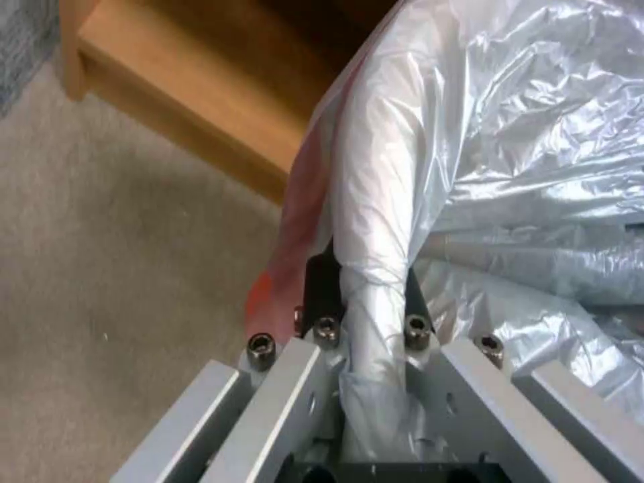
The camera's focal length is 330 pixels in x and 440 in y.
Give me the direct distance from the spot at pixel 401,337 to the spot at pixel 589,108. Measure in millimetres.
It's about 154 mm.
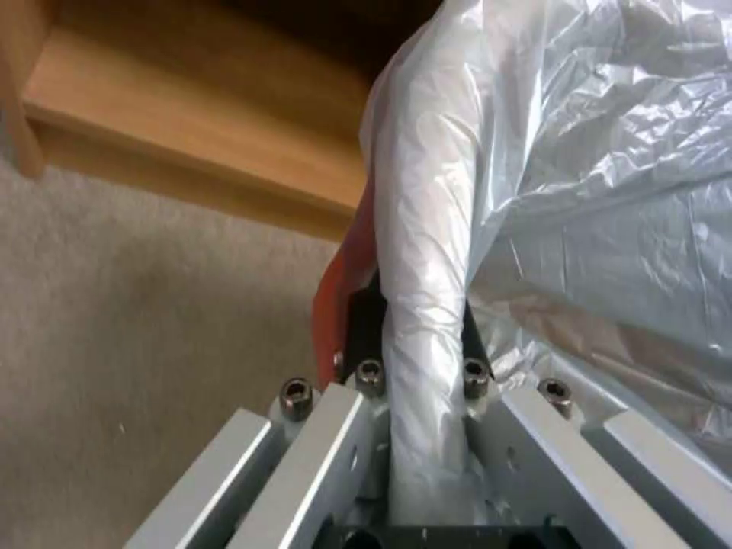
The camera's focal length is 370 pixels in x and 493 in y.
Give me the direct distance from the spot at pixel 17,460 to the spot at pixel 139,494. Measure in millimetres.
It's about 83 mm.
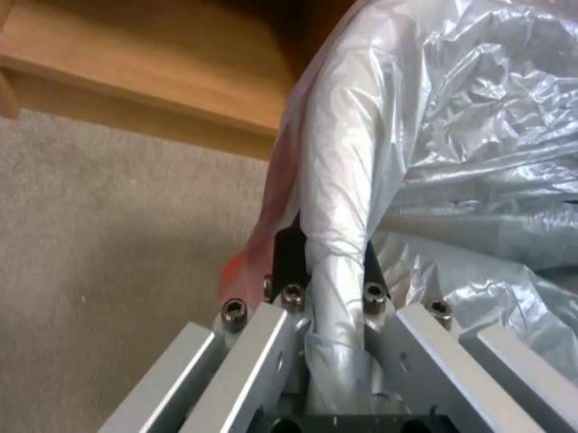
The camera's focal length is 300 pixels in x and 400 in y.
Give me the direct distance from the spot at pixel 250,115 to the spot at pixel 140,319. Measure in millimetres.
It's about 238 mm.
